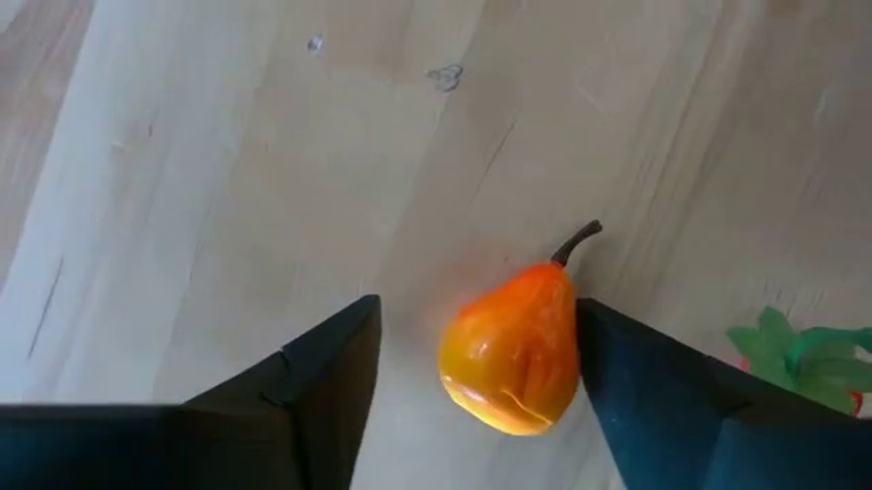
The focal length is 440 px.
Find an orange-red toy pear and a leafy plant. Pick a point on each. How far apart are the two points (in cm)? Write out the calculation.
Orange-red toy pear: at (510, 351), depth ≈ 8.6 cm
Leafy plant: at (807, 361), depth ≈ 9.9 cm
Offset in the image plane ≈ 7.0 cm
Depth offset = 9.9 - 8.6 = 1.3 cm
Distance = sqrt(offset in the image plane^2 + depth offset^2) = sqrt(7.0^2 + 1.3^2) = 7.1 cm
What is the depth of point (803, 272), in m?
0.113
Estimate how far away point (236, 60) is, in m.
0.106
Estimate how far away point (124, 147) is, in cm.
10.8
